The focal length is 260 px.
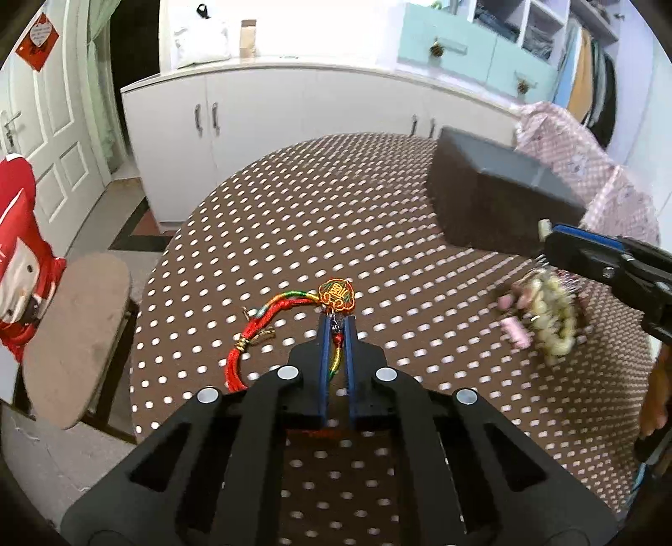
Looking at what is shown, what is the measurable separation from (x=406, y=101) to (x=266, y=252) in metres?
0.802

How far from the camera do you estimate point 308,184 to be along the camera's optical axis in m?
0.225

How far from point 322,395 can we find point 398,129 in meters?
0.893

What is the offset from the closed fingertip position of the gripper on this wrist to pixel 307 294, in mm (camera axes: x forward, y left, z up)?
(13, 16, 16)

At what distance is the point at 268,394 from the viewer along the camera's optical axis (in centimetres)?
6.8

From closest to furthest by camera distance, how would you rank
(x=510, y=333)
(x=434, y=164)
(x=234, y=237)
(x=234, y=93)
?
(x=510, y=333) < (x=234, y=237) < (x=434, y=164) < (x=234, y=93)

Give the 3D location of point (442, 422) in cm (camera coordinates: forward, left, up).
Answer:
(6.2, -3.1, -4.9)

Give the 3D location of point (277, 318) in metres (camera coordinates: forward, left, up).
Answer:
(0.134, 0.032, -0.031)

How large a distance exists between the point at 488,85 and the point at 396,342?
1077 mm

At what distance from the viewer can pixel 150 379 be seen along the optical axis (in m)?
0.097

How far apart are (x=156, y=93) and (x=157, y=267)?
916 millimetres

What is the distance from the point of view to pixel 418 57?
67.1 cm

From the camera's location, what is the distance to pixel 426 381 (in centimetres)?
11.6

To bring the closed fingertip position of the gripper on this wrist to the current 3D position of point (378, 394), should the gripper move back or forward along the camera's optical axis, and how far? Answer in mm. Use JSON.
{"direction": "back", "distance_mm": 57}

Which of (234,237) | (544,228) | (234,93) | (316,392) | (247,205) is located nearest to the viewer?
(316,392)

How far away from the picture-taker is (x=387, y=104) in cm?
73.0

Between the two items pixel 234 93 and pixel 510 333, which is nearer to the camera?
pixel 510 333

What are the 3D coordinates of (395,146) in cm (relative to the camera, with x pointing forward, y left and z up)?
(31.4, -7.6, 14.8)

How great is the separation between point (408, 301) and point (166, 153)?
1.053 meters

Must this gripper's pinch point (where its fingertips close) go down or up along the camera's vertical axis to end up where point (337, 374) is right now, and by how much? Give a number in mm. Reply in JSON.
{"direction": "down", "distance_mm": 20}

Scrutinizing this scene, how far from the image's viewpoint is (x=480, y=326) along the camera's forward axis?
5.59 inches

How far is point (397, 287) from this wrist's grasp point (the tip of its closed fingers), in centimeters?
4.9

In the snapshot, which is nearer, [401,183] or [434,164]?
[434,164]

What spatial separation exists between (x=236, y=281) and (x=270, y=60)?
86.8 centimetres

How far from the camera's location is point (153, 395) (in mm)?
92

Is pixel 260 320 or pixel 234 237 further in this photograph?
pixel 234 237

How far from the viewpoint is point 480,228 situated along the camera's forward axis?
0.572ft
